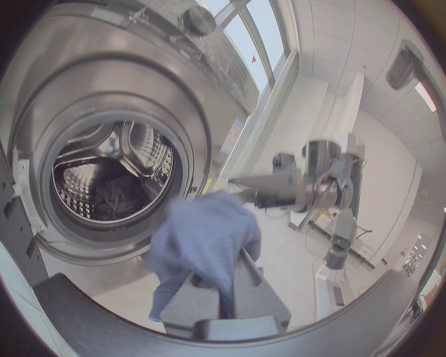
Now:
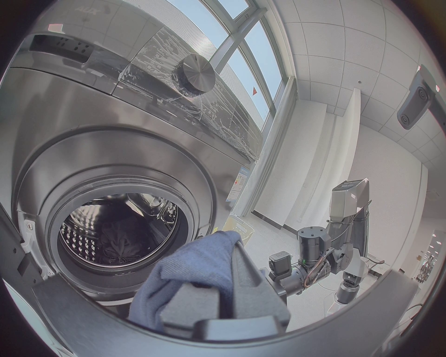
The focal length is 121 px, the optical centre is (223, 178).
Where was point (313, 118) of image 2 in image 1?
[312, 95]
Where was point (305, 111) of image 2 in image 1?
[305, 86]
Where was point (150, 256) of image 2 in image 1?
[144, 210]
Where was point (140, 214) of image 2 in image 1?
[135, 175]
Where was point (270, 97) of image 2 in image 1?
[270, 68]
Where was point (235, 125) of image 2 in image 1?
[233, 73]
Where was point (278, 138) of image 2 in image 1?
[275, 110]
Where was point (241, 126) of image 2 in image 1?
[238, 74]
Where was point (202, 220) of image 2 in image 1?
[196, 168]
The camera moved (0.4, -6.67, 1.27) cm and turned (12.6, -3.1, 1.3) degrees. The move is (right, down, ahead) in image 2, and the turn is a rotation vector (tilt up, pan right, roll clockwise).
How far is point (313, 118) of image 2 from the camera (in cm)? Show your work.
In image 1: (312, 95)
Lens distortion: too large to triangulate
Depth ≈ 204.3 cm
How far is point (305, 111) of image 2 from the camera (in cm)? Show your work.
In image 1: (305, 86)
Lens distortion: too large to triangulate
Depth ≈ 213.1 cm
